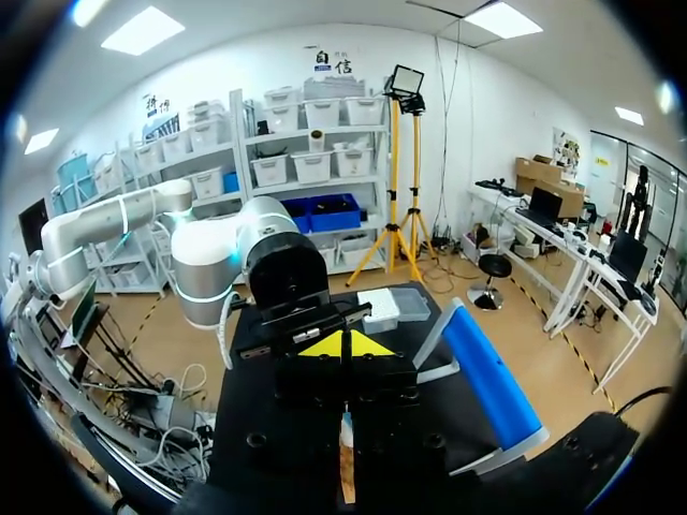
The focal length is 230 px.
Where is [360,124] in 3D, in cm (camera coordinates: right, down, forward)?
(9.3, -98.6, 157.2)

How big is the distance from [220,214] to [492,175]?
10.869 feet

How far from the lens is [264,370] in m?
0.53

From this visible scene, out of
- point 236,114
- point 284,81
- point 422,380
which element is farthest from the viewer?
point 284,81

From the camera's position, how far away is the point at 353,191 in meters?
2.34

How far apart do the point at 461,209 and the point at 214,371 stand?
308.2 centimetres

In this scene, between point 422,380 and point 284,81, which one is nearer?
point 422,380

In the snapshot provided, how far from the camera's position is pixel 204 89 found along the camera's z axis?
5.002ft

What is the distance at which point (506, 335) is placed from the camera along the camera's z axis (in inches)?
54.16

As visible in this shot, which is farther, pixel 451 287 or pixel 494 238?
pixel 494 238

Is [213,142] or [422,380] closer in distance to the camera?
[422,380]

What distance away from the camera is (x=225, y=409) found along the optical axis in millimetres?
409

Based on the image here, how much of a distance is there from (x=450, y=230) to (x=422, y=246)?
50.2cm

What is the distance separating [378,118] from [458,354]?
1737 mm

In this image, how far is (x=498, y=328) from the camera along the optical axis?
145.2 cm

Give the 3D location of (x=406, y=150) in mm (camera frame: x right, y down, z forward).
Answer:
(605, -1050, 2146)

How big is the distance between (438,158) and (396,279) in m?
1.42

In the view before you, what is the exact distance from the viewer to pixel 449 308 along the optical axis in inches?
14.47

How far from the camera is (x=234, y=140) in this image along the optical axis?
56.57 inches

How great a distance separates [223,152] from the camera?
1801mm

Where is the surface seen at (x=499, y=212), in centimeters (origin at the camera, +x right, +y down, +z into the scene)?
(205.1, -52.2, 254.5)

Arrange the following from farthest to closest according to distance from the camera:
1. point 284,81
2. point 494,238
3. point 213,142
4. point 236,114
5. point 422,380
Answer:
point 494,238 → point 284,81 → point 213,142 → point 236,114 → point 422,380

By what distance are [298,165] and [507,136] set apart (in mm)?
2742
